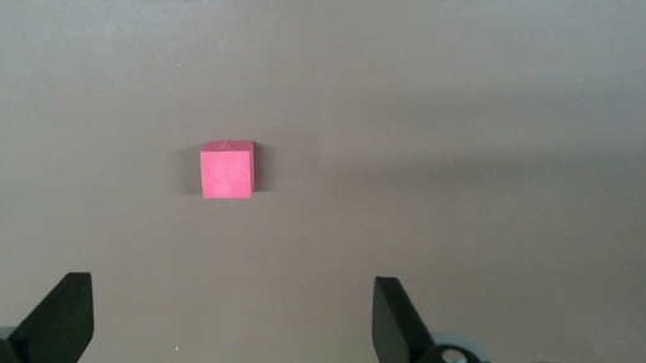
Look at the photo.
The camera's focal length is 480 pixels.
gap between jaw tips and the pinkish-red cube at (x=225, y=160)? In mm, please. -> I'd put it at 414 mm.
